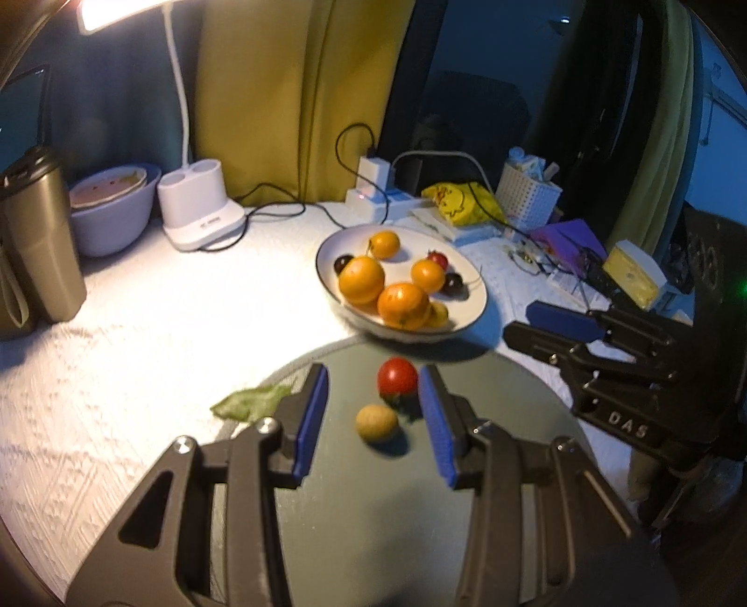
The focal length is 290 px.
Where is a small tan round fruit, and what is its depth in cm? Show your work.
Pixel: (376, 423)
Edges: (354, 427), (398, 419)
Size in pixels = √((398 − 354)² + (427 − 419)²) = 45 px
True size ≈ 2.7 cm
Distance = focal length × true size ÷ size in pixels = 290 × 2.7 ÷ 45 = 17.4 cm
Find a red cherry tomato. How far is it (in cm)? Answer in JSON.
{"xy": [397, 377], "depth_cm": 18.6}
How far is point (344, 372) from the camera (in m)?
0.21
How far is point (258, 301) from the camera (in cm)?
24.8
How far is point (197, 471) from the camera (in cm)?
5.9
